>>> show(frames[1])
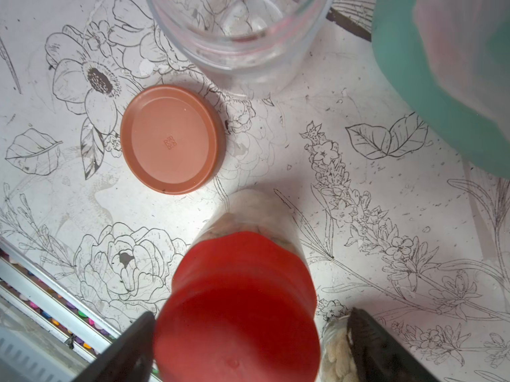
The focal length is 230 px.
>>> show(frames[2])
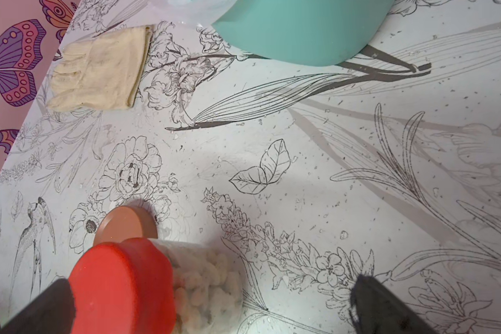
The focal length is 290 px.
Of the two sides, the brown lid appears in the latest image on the left.
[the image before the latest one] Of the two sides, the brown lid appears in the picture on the left.
